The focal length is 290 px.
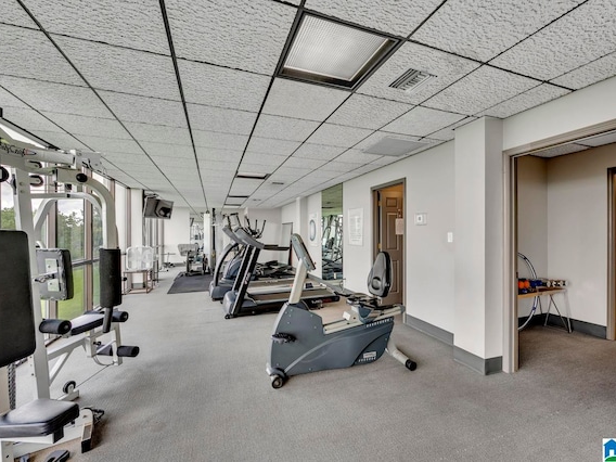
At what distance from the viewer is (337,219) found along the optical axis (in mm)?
8334

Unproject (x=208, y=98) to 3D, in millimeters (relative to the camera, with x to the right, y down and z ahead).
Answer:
(-794, -1072, 2334)

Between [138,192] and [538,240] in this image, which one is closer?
[538,240]

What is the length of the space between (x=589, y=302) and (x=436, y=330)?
6.82 feet

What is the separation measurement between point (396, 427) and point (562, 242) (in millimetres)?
3829

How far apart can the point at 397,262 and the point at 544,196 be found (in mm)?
2404

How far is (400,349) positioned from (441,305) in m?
0.84

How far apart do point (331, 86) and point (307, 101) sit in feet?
1.02

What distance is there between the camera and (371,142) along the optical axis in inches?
136

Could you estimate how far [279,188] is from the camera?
7.01 meters

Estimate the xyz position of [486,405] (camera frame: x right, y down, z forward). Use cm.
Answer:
(140, 136, 219)

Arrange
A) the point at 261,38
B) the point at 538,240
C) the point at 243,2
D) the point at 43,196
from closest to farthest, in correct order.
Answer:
the point at 243,2, the point at 261,38, the point at 43,196, the point at 538,240

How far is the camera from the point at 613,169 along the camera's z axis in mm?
3459

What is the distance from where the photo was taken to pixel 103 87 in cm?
216

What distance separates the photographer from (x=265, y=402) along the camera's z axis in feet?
7.54

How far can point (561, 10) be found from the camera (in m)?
1.34

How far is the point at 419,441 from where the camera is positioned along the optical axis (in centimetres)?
182

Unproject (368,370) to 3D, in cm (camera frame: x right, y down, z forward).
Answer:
(60, 138, 281)

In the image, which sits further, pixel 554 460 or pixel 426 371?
pixel 426 371

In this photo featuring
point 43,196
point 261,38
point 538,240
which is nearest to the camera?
point 261,38

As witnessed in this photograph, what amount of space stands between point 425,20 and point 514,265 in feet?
7.68

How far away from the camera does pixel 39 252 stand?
7.43ft
